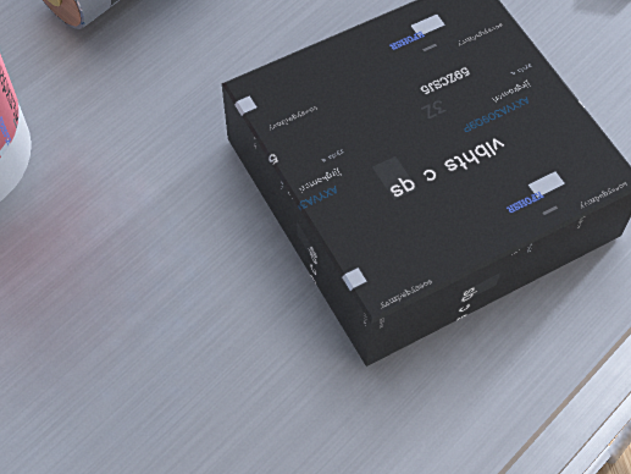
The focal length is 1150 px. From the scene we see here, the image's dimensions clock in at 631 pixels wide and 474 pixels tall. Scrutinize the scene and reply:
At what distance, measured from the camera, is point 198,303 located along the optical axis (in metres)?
0.288

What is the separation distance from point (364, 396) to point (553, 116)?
0.083 meters

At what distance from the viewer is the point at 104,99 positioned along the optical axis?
0.318 m

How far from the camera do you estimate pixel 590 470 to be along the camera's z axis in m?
0.851

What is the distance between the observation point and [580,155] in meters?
0.278

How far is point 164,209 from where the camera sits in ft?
0.987

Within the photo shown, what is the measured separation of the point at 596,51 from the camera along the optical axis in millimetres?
327

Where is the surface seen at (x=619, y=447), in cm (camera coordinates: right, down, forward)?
(22.3, 15.4, 83.7)

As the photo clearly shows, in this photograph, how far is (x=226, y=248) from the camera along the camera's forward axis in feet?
0.969

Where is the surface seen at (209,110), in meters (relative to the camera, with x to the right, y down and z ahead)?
(-0.029, -0.035, 0.316)

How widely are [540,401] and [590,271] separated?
39 millimetres

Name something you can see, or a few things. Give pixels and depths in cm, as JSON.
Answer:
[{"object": "box", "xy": [427, 164], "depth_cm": 27.6}]

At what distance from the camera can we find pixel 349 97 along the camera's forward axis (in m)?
0.286

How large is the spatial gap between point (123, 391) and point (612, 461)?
25.94 inches

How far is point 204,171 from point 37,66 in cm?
5.9
